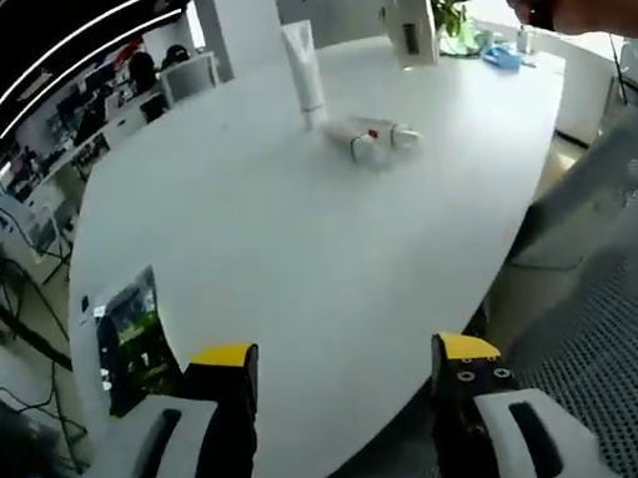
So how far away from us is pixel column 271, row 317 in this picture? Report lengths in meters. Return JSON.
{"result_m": 0.208}
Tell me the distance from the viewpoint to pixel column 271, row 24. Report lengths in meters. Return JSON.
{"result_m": 2.178}
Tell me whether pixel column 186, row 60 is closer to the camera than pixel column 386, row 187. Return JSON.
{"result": false}
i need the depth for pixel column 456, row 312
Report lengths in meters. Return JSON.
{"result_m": 0.176}
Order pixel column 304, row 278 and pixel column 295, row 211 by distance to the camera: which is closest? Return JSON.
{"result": "pixel column 304, row 278"}
